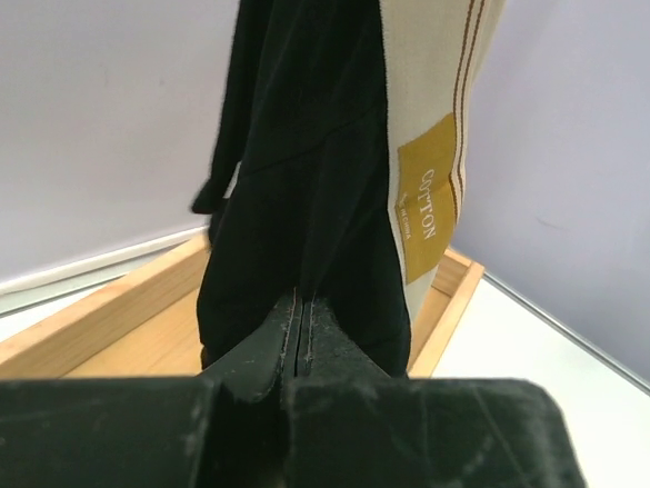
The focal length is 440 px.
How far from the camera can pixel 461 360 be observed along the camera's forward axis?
0.421 metres

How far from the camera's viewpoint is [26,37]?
0.288 m

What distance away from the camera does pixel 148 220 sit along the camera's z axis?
44.5 centimetres

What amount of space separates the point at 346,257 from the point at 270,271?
0.024m

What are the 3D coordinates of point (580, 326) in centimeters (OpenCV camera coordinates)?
(32.7, 10.5, 55.2)

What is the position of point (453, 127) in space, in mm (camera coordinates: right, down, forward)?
(36, -33, 123)

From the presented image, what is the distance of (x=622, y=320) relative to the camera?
517 mm

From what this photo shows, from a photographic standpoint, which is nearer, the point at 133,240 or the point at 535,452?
the point at 535,452

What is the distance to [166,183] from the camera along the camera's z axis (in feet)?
1.427

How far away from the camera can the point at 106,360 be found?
322 mm

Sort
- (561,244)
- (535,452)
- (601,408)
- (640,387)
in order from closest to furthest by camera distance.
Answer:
(535,452) → (601,408) → (640,387) → (561,244)

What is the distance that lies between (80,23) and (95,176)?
12.3 centimetres

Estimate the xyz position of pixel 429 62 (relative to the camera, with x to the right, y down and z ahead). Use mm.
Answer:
(25, -44, 106)

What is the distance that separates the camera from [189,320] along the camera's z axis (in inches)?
14.67

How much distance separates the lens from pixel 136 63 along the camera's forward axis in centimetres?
34.8

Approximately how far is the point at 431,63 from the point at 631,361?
0.570 meters

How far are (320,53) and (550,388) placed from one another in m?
0.425

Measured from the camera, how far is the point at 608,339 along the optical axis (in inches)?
20.99

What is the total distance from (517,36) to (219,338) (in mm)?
538

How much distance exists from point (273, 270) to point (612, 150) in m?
0.498

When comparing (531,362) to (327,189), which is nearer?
(327,189)

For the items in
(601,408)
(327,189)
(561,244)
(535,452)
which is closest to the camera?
(535,452)

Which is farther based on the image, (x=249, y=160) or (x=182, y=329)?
(x=182, y=329)
